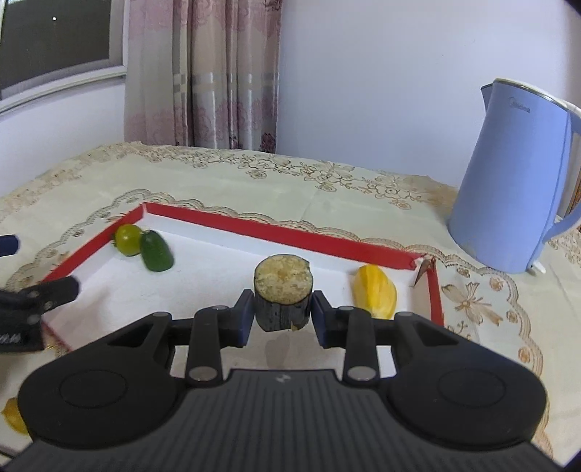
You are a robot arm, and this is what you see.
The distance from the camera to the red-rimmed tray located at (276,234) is 26 centimeters.
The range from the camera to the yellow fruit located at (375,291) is 20 centimeters.
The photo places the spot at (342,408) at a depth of 5 centimeters.
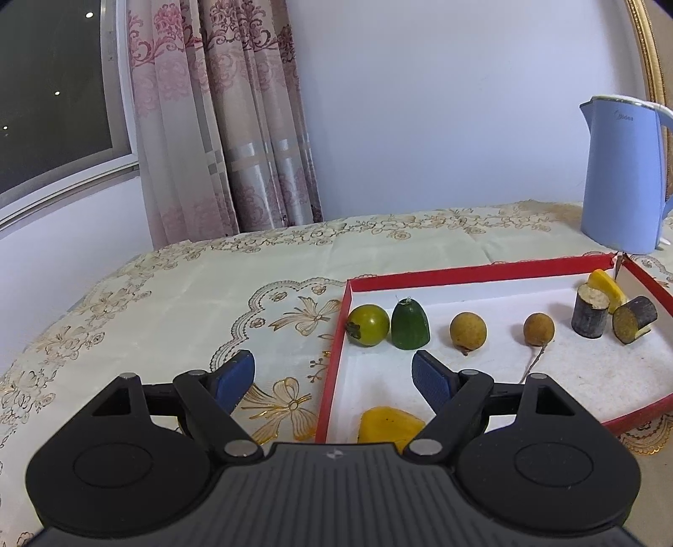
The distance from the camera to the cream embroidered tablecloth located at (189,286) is 43 centimeters.
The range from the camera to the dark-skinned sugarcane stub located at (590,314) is 20 centimeters.
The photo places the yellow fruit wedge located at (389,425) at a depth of 16 centimeters.
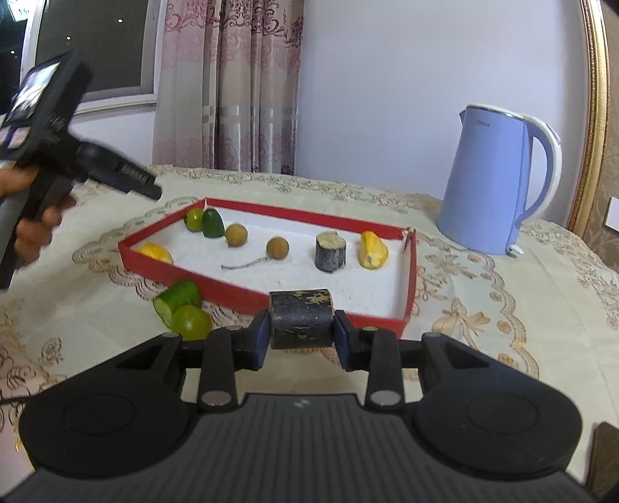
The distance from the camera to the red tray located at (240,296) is 24 centimeters.
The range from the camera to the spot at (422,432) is 4 centimeters.
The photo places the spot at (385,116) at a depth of 113 centimeters.
